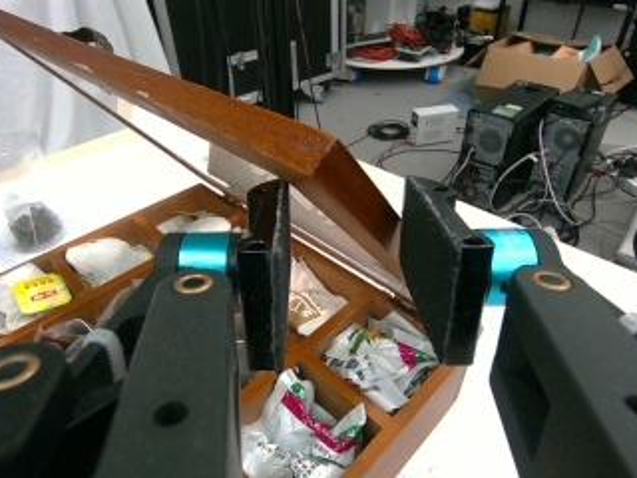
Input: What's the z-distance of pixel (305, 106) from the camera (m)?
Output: 2.34 meters.
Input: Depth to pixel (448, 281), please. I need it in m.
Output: 0.09 meters.
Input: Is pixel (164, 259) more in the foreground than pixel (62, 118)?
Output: Yes.
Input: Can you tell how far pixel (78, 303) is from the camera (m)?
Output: 0.26 meters.
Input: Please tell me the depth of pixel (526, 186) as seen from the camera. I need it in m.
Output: 1.59 meters.
